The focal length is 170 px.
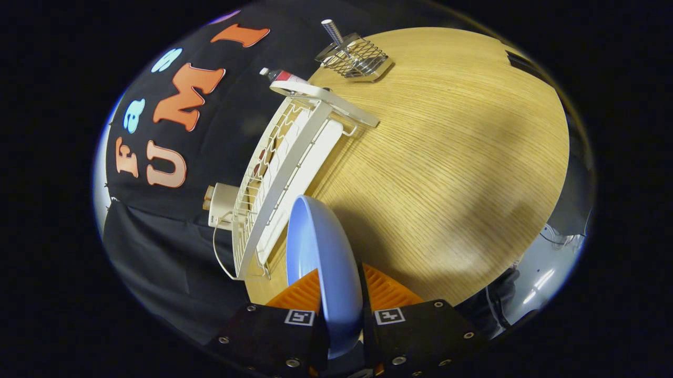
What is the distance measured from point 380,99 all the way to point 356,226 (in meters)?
0.190

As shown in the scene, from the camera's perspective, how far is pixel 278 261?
0.291 m

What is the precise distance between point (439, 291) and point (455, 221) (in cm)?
6.2

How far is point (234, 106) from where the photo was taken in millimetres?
527

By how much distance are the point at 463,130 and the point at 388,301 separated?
0.512ft

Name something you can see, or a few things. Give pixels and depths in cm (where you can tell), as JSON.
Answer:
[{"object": "white wire dish rack", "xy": [287, 167]}, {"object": "red label", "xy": [284, 76], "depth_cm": 37.0}, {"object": "spoon handle", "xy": [332, 31]}, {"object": "cable", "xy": [215, 244]}, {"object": "wooden table", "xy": [446, 172], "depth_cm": 11.6}, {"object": "light blue plate", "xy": [320, 258], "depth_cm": 9.1}]

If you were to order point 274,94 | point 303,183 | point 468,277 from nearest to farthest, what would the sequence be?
1. point 468,277
2. point 303,183
3. point 274,94

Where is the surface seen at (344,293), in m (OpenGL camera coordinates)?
(0.002, -0.059, -0.077)

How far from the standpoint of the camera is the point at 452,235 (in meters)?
0.102

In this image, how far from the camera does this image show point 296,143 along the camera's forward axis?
0.155 m

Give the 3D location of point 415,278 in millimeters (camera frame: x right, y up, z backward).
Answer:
(58, -75, -112)

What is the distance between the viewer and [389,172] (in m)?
0.158

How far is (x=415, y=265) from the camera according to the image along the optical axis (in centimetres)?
11.6

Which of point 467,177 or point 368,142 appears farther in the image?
point 368,142

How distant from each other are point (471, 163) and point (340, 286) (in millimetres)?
132

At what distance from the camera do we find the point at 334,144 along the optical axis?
234 mm

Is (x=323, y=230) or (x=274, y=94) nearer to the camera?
(x=323, y=230)

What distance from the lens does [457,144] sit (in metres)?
0.112
